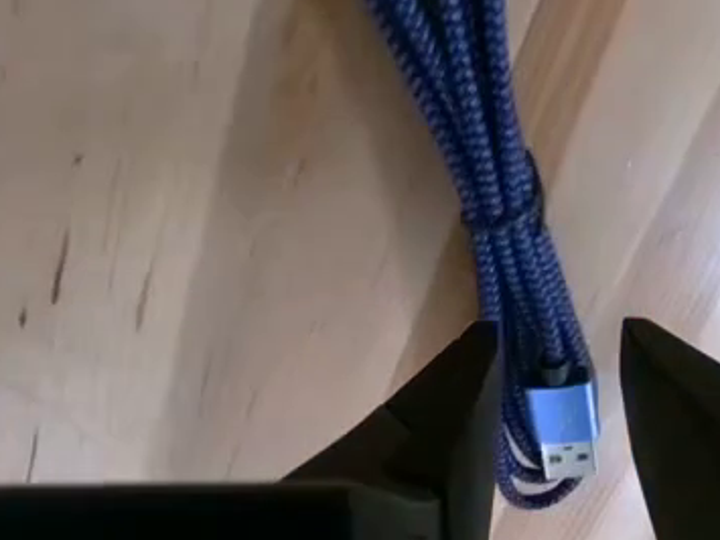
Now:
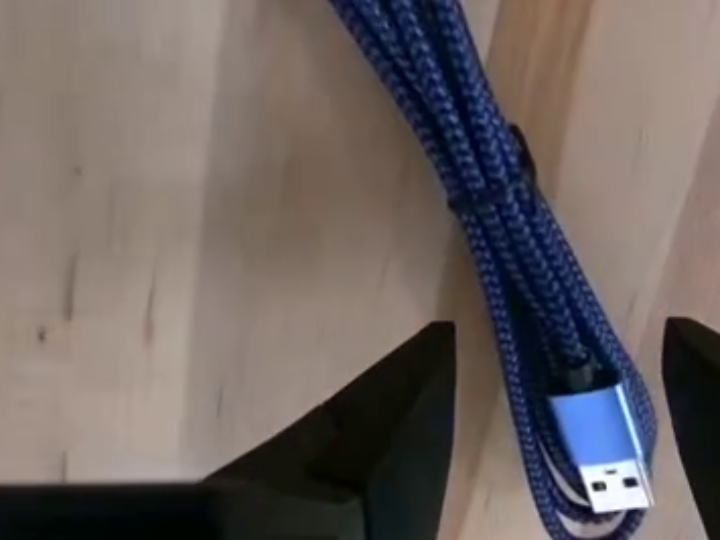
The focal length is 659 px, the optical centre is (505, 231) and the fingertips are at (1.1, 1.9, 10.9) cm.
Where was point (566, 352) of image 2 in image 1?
[548, 353]
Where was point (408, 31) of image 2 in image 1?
[459, 72]
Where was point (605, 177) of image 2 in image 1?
[594, 191]
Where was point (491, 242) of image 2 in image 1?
[498, 259]
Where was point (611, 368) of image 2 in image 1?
[582, 361]
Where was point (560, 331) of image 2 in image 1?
[545, 336]
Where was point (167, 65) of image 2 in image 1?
[189, 66]
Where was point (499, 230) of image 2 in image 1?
[507, 250]
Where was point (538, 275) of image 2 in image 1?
[535, 289]
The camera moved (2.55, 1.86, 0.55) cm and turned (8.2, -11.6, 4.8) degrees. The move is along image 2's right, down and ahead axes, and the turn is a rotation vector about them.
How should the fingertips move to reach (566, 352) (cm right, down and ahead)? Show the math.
Same point in image 1: (548, 353)
Lens distortion: small
With the camera's turn undone = (548, 353) rotated by (-8.2, 11.6, -4.8) degrees = (705, 450)
Shift in x = 705 - 566 = 139 px
Pixels from centre = 705 - 505 = 200 px
Depth = (focal length * move right - pixels from centre * move ahead) / shift = (659 * 2.55 - 200 * 0.55) / 139 = (1680.45 - 110) / 139 = 1570.45 / 139 = 11.3 cm
Right of the camera = (x - centre x) * depth / focal length = (566 - 505) * 11.3 / 659 = 1.0 cm
Down from the camera = (y - centre y) * depth / focal length = (352 - 231) * 11.3 / 659 = 2.1 cm
From the fingertips = (right, down, depth) - fingertips = (1.0, 2.1, 11.3) - (1.1, 1.9, 10.9) = (-0.1, 0.2, 0.4) cm
Would the fingertips close on that exact spot? yes
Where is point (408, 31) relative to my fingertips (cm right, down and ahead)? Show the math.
Same point in image 1: (459, 72)
Lens distortion: small
With the camera's turn undone = (459, 72) rotated by (-8.2, 11.6, -4.8) degrees = (584, 168)
Shift in x = 584 - 408 = 176 px
Pixels from centre = 584 - 505 = 79 px
Depth = (focal length * move right - pixels from centre * move ahead) / shift = (659 * 2.55 - 79 * 0.55) / 176 = (1680.45 - 43.45) / 176 = 1637 / 176 = 9.3 cm
Right of the camera = (x - centre x) * depth / focal length = (408 - 505) * 9.3 / 659 = -1.4 cm
Down from the camera = (y - centre y) * depth / focal length = (31 - 231) * 9.3 / 659 = -2.8 cm
From the fingertips = (right, down, depth) - fingertips = (-1.4, -2.8, 9.3) - (1.1, 1.9, 10.9) = (-2.5, -4.7, -1.6) cm
Would the fingertips close on that exact spot? no
